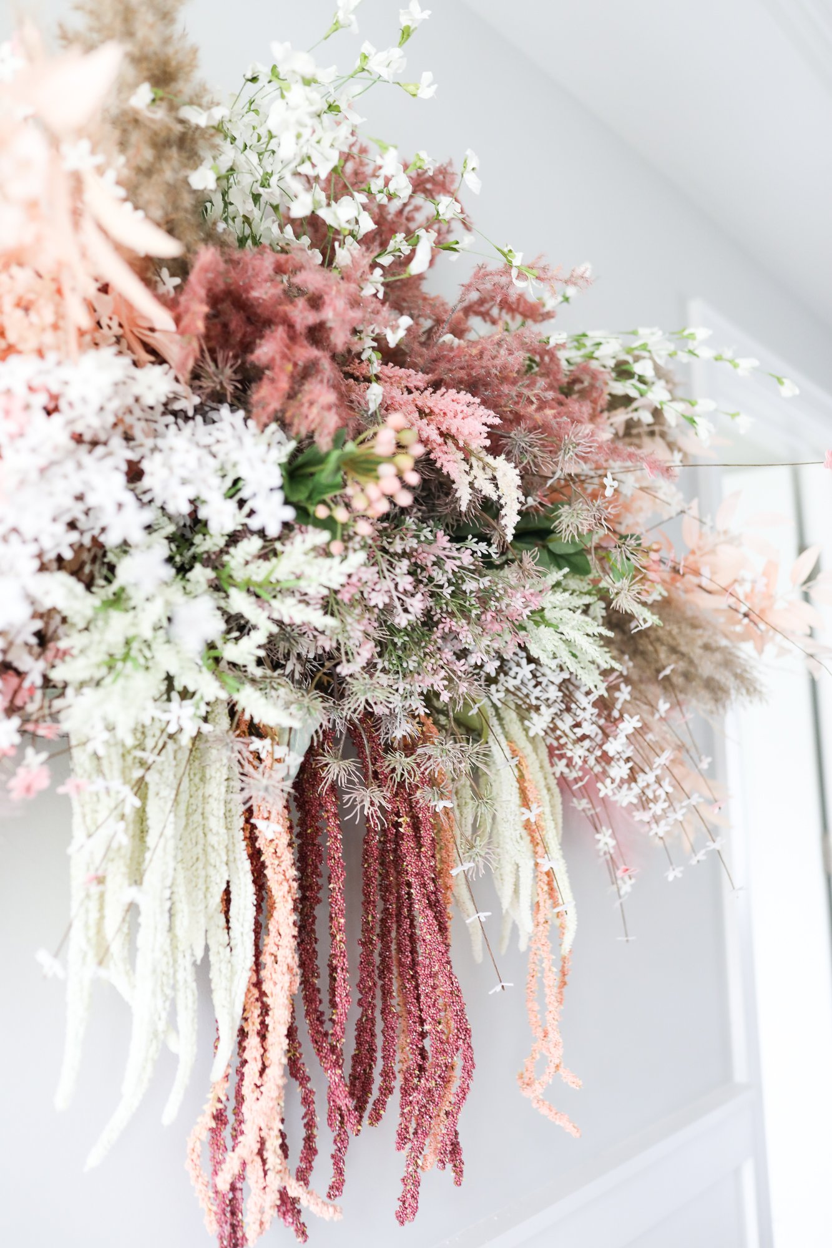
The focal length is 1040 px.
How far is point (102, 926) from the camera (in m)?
0.646
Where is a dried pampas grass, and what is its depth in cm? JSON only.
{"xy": [685, 658], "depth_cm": 101.3}
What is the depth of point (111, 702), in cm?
58.4
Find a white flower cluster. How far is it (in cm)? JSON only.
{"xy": [652, 373], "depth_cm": 101.7}
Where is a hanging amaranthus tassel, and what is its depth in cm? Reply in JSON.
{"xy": [421, 993], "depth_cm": 78.0}
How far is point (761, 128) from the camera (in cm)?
143.3
